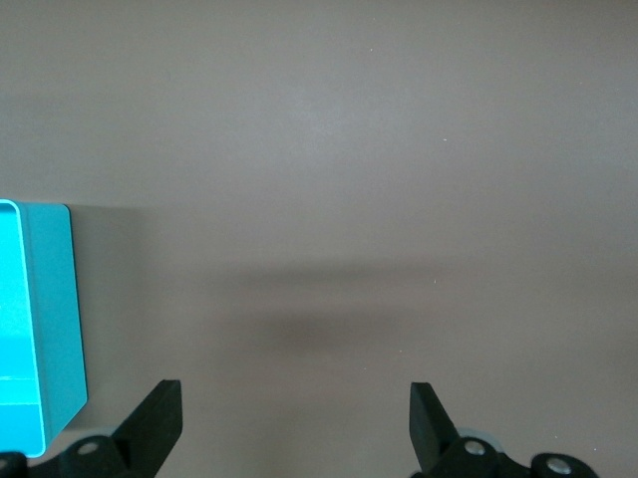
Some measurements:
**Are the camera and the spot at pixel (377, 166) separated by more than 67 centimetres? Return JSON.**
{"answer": false}

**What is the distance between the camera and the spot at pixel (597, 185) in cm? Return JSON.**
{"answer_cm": 52.8}

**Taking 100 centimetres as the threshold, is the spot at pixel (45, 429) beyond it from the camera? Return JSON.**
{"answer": false}

